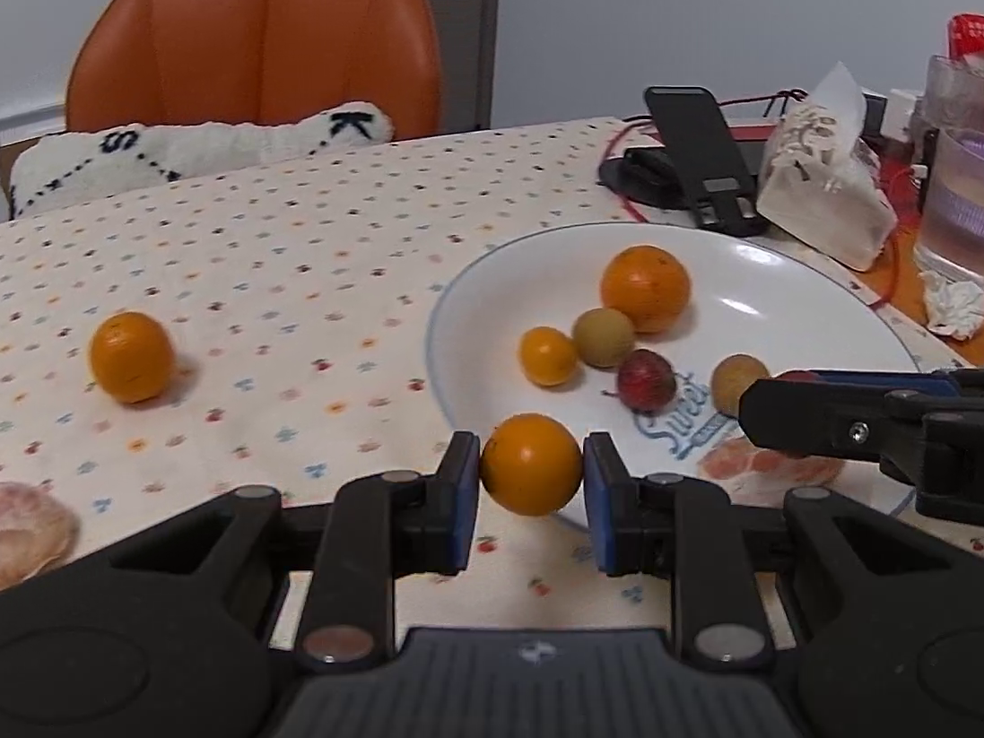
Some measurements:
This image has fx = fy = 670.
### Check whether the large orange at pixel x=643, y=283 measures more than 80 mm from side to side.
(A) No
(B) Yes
A

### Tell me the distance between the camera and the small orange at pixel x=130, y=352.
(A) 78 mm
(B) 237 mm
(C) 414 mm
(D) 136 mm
B

